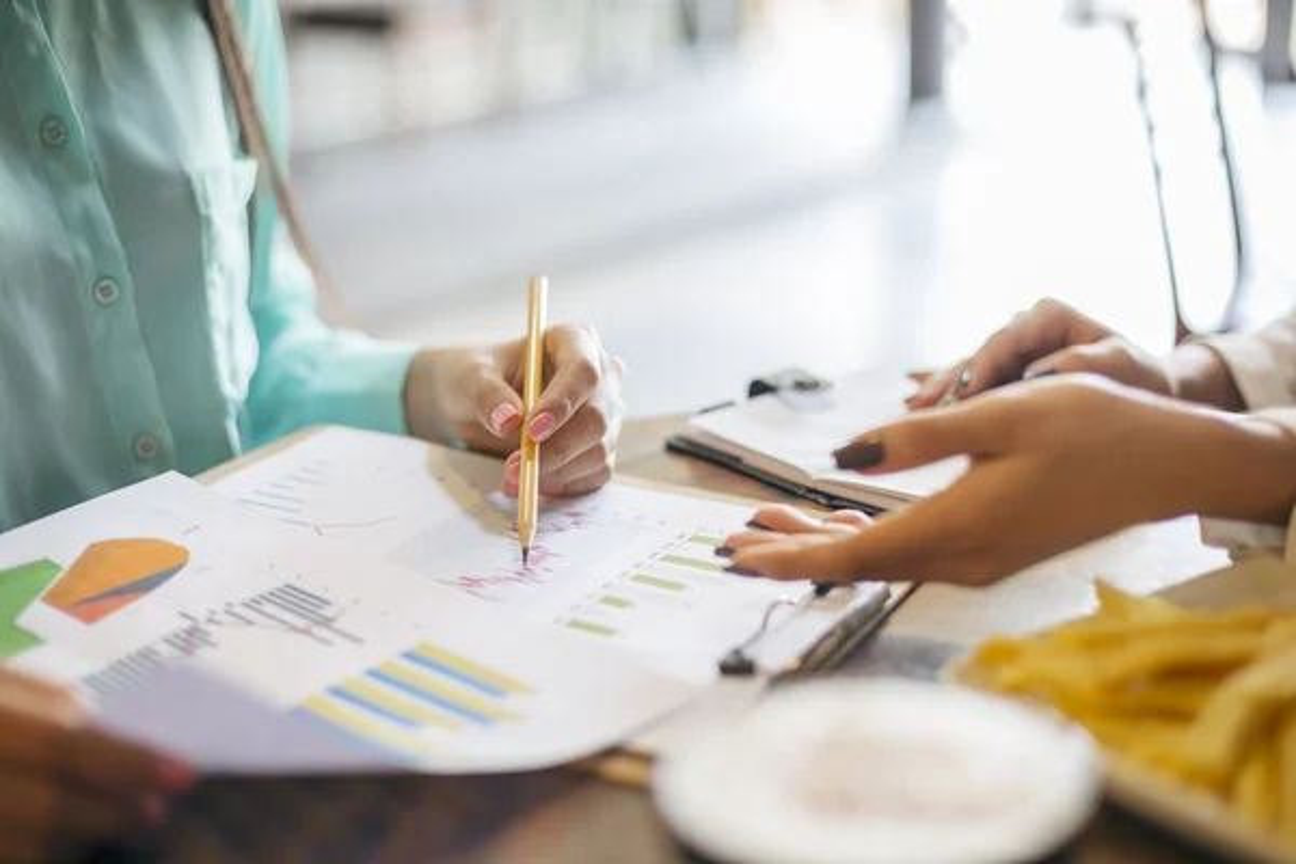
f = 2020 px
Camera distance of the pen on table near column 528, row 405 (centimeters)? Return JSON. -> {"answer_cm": 97.7}
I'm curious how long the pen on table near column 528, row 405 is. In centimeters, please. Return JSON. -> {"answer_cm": 13.3}
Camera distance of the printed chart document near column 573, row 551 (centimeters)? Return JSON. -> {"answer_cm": 90.7}
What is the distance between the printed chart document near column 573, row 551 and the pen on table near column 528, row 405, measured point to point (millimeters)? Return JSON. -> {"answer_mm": 100}
